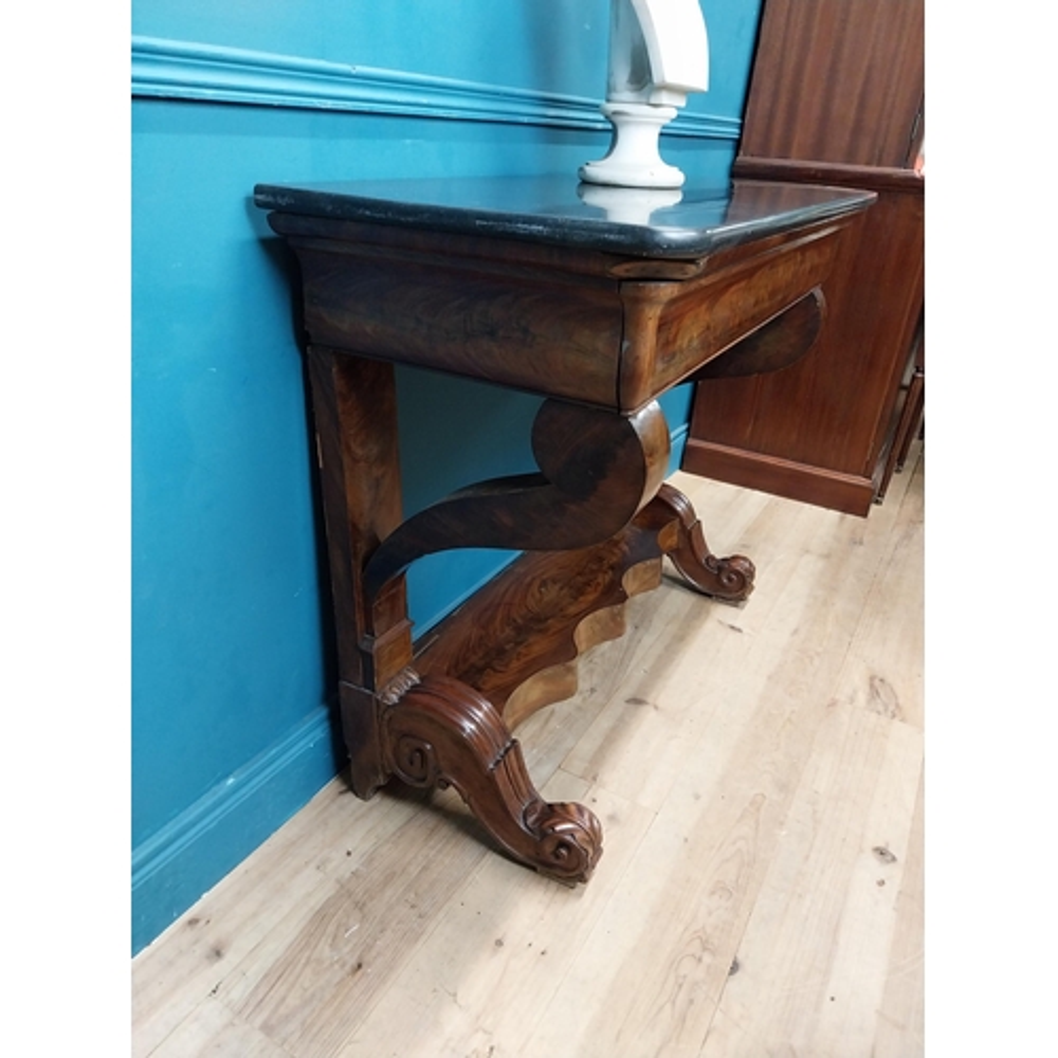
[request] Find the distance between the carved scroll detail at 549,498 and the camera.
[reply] 143 centimeters.
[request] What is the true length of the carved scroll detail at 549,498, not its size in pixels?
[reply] 43 centimeters.
